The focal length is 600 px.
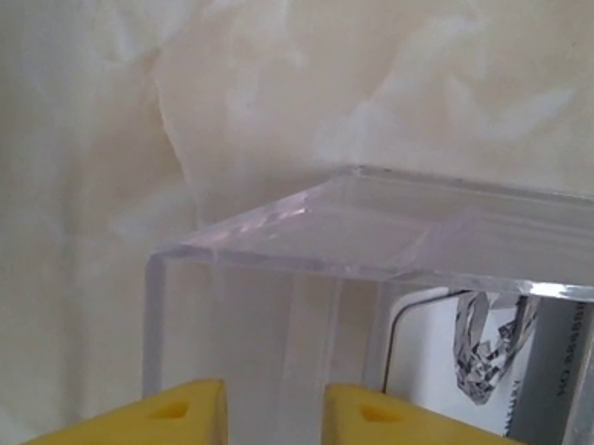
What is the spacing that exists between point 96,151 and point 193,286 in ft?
0.14

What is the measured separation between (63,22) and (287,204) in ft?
0.24

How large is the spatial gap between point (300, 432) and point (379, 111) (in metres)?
0.09

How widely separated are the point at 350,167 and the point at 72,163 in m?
0.07

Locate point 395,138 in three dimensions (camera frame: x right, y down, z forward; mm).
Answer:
(22, -19, 137)

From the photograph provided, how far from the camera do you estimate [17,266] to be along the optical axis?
0.546 feet

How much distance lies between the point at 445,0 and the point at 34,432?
168 millimetres

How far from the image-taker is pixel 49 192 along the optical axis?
0.16 meters

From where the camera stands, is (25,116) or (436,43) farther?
(25,116)

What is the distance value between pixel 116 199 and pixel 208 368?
52 millimetres

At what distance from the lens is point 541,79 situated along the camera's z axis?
12.8 centimetres

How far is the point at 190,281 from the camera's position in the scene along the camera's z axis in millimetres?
157

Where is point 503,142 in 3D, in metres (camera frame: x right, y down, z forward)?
(0.046, -0.018, 0.133)

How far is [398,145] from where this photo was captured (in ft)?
0.45

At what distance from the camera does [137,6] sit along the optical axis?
0.457 feet

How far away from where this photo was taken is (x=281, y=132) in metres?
0.14

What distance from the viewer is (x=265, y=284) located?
15.3cm

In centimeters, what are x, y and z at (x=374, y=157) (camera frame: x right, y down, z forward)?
(1.8, -1.5, 13.9)

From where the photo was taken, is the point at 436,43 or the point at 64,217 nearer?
the point at 436,43

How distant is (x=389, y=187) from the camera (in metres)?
0.14
